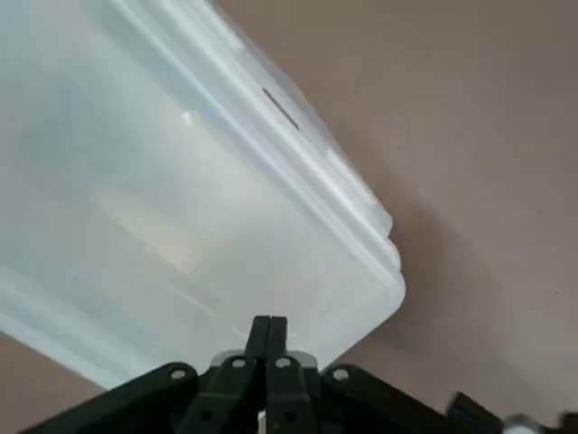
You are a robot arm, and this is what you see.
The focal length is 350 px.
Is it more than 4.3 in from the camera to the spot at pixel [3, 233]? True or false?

true

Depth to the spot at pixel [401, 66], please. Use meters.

approximately 0.258 m

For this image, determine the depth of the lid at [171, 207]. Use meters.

approximately 0.265 m

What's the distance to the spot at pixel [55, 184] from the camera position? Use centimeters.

approximately 24.8 cm

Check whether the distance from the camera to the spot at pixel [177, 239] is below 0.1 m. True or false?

false

